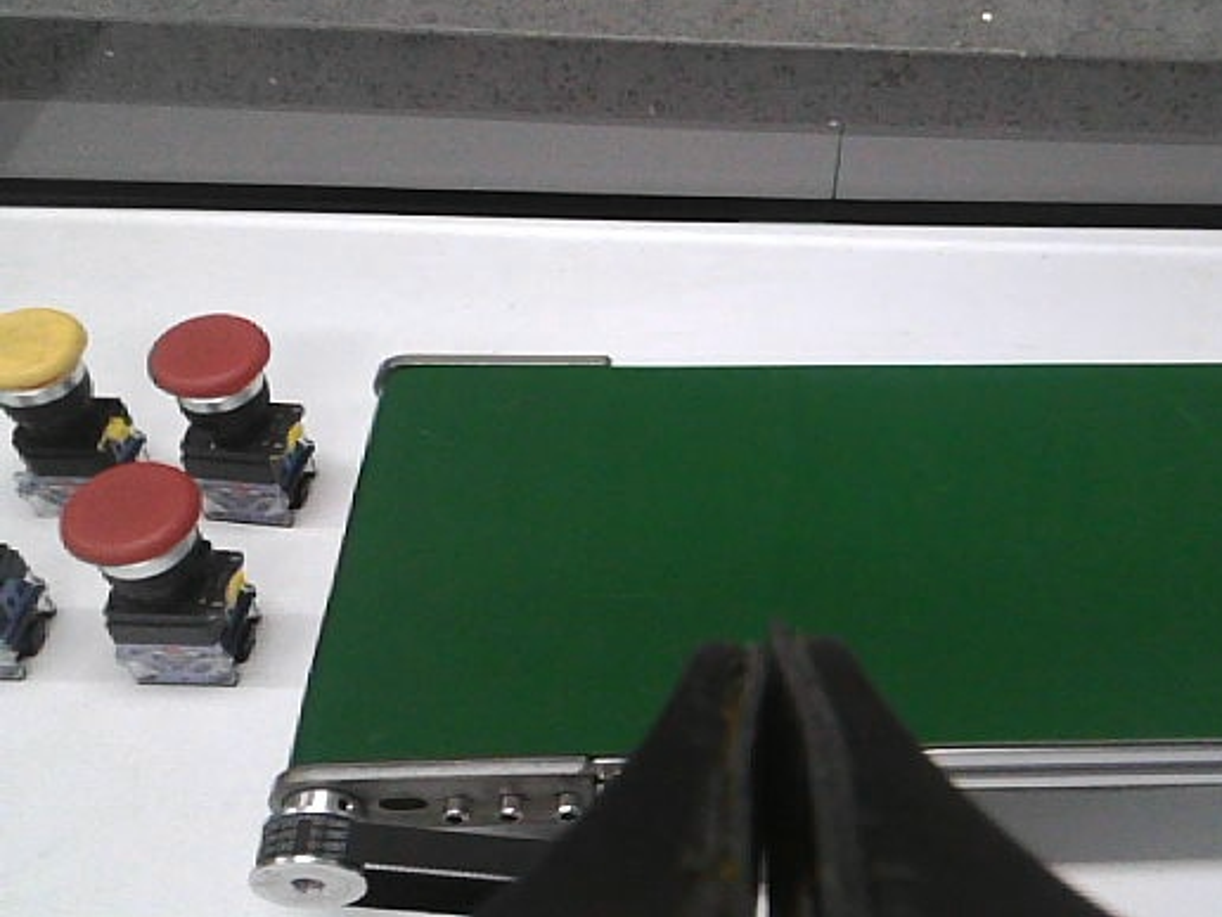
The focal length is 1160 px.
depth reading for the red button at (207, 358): 38.6 cm
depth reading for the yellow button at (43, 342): 38.6 cm
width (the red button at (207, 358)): 3.7 cm
